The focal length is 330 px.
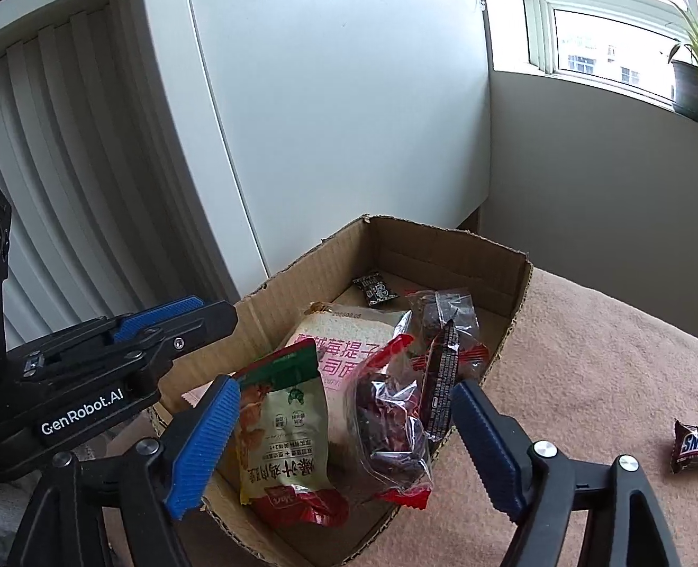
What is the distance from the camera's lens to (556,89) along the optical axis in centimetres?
47.6

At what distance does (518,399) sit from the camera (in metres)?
0.198

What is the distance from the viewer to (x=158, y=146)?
9.66 inches

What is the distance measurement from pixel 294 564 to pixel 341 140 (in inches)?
14.51

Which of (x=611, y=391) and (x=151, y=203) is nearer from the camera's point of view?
(x=611, y=391)

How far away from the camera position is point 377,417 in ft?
0.424

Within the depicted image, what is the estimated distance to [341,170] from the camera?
353 mm

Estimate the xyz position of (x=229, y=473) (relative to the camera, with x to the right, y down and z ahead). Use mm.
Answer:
(-79, 125, 178)

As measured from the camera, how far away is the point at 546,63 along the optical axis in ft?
2.957

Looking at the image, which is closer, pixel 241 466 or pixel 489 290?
pixel 241 466

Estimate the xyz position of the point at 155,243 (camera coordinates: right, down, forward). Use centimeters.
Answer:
(-22.7, -4.9, 33.4)

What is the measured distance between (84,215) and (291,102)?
248 millimetres

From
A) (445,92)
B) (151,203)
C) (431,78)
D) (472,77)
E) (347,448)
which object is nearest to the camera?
(347,448)

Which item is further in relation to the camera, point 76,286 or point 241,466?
point 76,286

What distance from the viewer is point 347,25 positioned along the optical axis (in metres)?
0.277

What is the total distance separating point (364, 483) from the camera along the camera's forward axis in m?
0.121

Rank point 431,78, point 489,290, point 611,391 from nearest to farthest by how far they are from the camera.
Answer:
point 611,391, point 489,290, point 431,78

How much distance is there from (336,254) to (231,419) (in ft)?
0.679

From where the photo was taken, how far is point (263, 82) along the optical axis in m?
0.241

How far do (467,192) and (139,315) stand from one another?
0.635 meters

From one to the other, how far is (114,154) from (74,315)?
0.189 meters

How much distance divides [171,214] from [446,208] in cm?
46.7

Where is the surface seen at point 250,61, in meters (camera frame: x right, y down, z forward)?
(-0.083, -0.191, 0.222)
